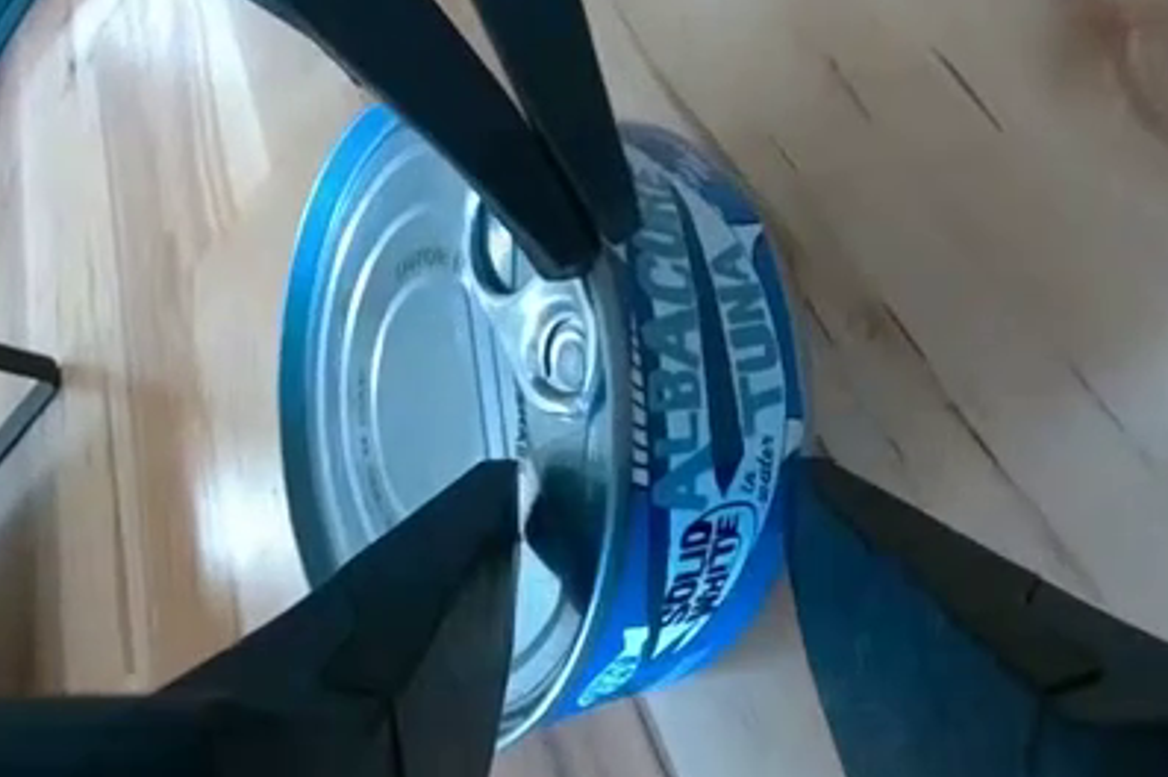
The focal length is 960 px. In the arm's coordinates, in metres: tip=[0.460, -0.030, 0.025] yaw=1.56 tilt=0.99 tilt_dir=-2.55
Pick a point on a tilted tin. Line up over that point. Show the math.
Tilted tin: at (542, 437)
Going straight down, the gripper lands at: (664, 507)
Gap right in the picture: about -0.009 m
Gap up in the picture: about 0.008 m
Picture right, in the arm's axes = (cos(yaw), sin(yaw)) = (cos(1.56), sin(1.56)) = (0.011, 1.000)
Picture up, in the arm's axes = (-sin(yaw), cos(yaw)) = (-1.000, 0.011)
Move = gap right * picture right + gap up * picture up = -0.009 * (0.011, 1.000) + 0.008 * (-1.000, 0.011) = (-0.008, -0.009) m
Goal = tip + move = (0.460, -0.030) + (-0.008, -0.009) = (0.452, -0.039) m
Length of the move = sqrt((-0.008)^2 + (-0.009)^2) = 0.012 m
Lined up to begin with (within 0.02 m)? 0.012 < 0.02, so yes
